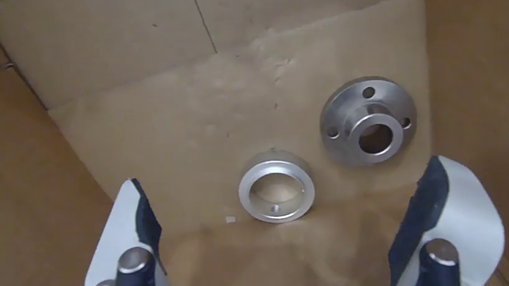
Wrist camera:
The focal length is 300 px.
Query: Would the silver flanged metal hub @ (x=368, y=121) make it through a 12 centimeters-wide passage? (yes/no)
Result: Yes
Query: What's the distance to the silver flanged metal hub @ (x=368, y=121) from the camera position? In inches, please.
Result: Maybe 6.3 inches.
